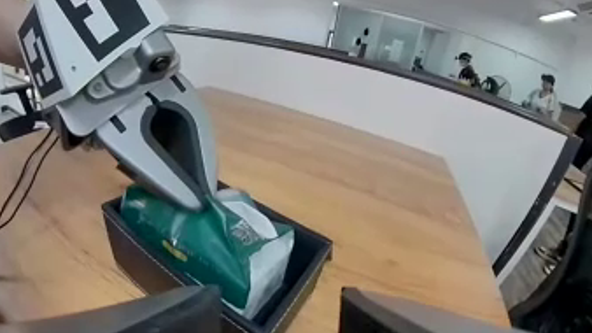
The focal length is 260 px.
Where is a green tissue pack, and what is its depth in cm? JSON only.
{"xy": [198, 240], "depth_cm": 19.7}
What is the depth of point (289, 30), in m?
5.90
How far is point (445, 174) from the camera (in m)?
0.76
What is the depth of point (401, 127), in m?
0.94
